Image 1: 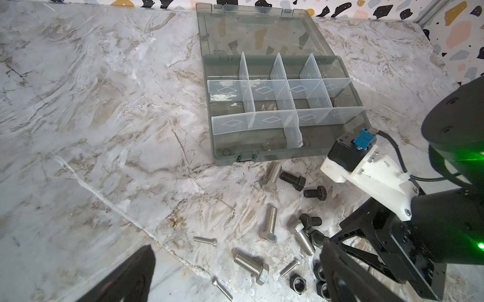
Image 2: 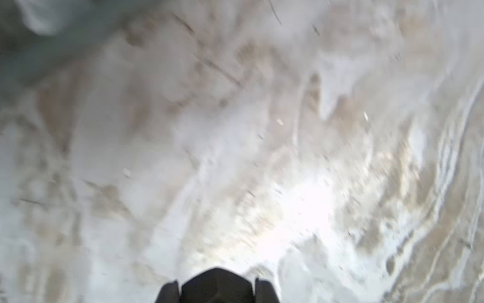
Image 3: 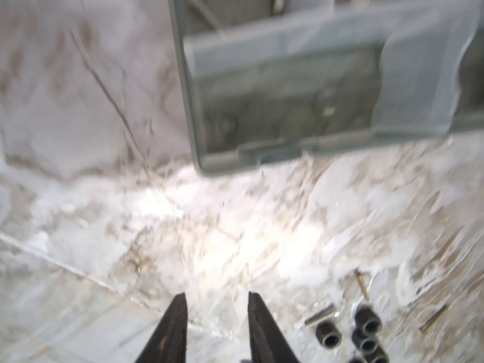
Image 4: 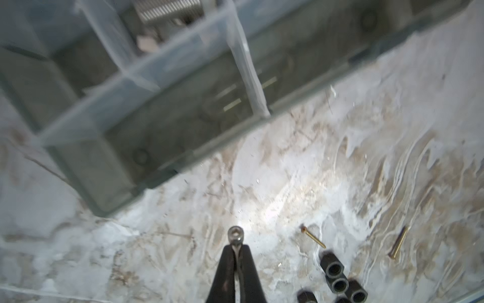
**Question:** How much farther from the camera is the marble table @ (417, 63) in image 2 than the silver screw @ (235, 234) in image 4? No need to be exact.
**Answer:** 2 inches.

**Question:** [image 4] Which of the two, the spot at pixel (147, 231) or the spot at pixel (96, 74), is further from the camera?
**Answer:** The spot at pixel (147, 231).

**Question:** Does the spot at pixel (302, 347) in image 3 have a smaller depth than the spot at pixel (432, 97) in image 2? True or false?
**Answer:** False.

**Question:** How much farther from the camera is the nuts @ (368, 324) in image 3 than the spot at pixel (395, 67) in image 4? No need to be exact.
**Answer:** 2 inches.

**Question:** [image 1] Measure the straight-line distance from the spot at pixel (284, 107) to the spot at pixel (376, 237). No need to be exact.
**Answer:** About 9 inches.

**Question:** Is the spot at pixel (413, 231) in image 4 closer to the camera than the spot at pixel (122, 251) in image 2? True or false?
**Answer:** False.

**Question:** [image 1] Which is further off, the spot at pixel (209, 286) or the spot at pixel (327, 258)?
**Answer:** The spot at pixel (209, 286).

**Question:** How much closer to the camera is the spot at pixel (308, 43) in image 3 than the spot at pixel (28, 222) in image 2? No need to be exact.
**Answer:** 1 inch.

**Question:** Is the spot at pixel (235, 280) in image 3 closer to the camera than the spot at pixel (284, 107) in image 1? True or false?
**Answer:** True.

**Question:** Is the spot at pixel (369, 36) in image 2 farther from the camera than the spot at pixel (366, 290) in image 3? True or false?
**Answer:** False.

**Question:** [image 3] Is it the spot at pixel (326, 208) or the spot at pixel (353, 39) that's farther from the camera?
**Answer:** The spot at pixel (326, 208).

